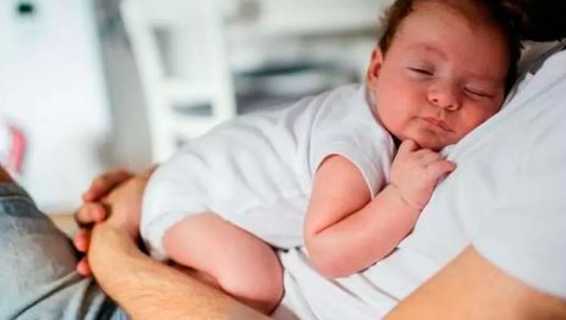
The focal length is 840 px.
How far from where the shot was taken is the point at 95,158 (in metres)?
3.01

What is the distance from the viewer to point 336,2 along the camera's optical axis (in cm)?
291

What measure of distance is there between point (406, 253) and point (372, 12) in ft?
6.98

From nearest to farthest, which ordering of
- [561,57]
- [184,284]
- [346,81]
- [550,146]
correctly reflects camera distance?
[550,146] < [561,57] < [184,284] < [346,81]

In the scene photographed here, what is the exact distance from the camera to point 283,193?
2.59 feet

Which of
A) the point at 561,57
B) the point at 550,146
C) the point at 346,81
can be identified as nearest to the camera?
the point at 550,146

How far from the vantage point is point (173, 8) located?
8.79ft

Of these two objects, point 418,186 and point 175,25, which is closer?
point 418,186

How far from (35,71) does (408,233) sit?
2369 millimetres

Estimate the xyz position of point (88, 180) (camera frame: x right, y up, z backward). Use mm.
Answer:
(-686, -71, -2976)

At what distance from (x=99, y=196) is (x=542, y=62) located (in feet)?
1.82

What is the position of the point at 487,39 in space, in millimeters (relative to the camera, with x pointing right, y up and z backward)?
(177, 104, -716)

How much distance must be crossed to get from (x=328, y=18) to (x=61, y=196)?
1.12 metres

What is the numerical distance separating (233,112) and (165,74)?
0.57 meters

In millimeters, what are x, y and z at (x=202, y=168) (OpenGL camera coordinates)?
(-82, -8, -852)

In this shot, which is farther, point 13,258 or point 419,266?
point 13,258

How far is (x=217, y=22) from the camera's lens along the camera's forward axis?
2.73m

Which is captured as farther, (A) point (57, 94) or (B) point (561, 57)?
(A) point (57, 94)

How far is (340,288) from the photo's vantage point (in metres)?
0.73

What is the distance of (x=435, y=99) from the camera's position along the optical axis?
2.33 feet

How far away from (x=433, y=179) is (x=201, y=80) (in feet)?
7.76

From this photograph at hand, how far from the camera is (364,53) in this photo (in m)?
2.95

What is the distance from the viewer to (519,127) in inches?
23.7
